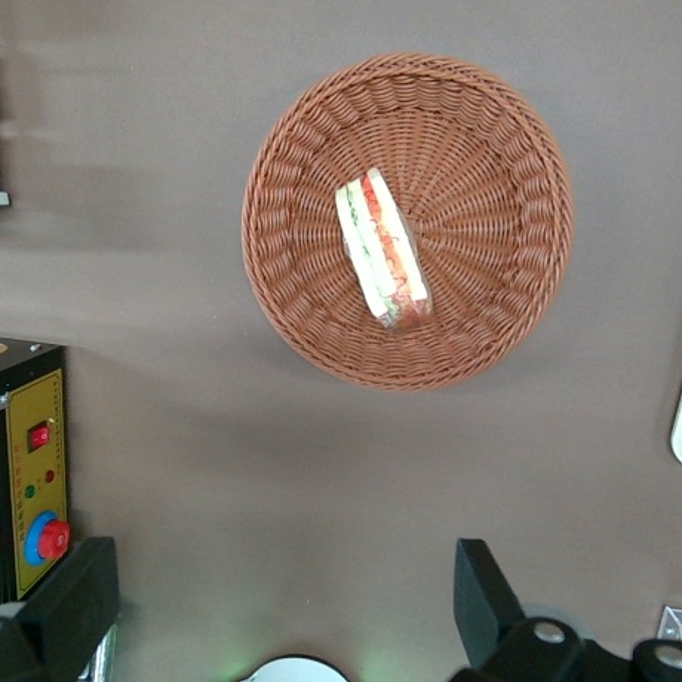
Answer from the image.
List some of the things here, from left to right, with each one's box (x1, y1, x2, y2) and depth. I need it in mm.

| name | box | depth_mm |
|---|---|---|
| brown wicker basket | [243, 53, 572, 390] | 531 |
| wrapped sandwich | [335, 168, 433, 331] | 484 |

